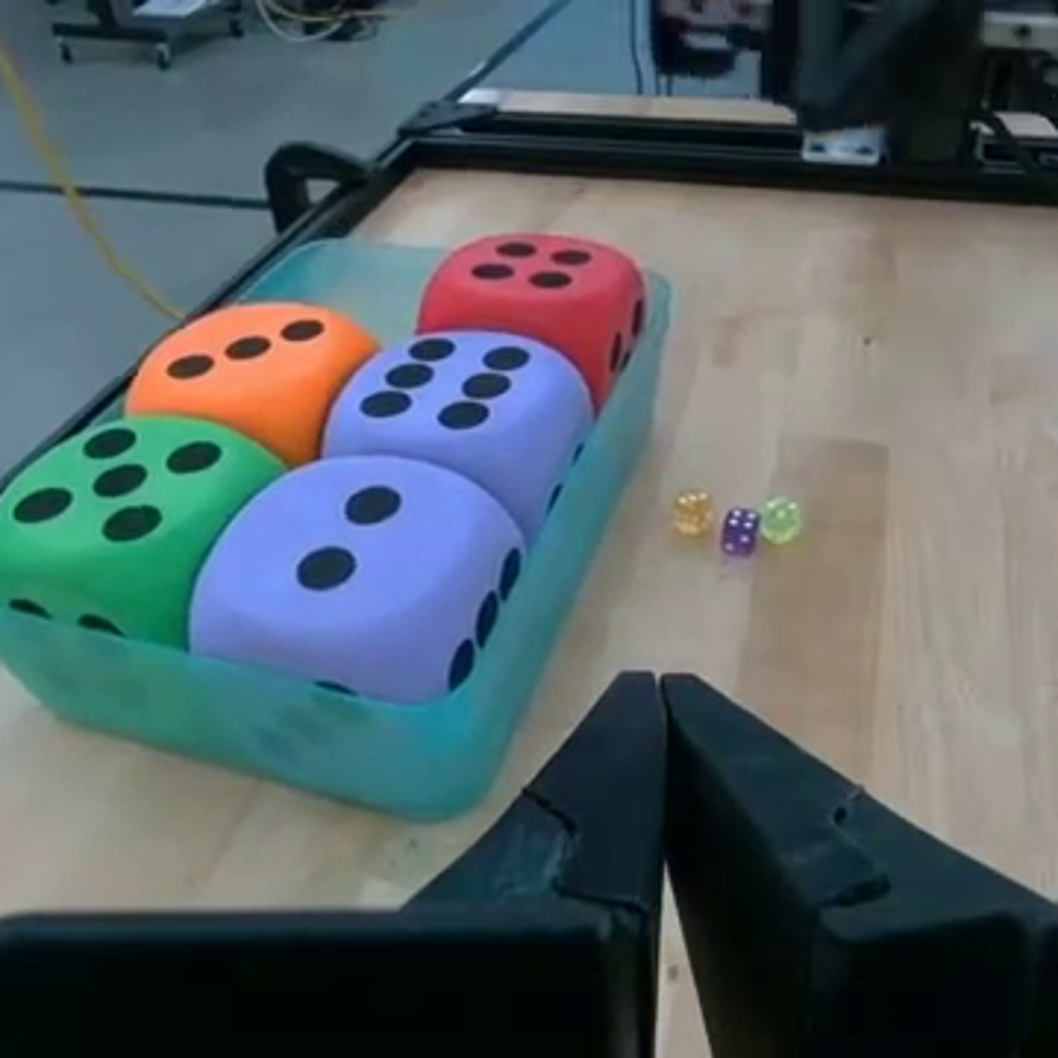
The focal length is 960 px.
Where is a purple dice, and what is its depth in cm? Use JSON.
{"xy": [362, 568], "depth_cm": 26.5}
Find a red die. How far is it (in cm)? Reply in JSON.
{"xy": [551, 289], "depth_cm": 37.6}
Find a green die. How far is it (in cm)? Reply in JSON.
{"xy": [107, 518], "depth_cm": 28.4}
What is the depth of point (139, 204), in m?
2.73
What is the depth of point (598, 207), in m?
0.63
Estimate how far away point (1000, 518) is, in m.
0.39
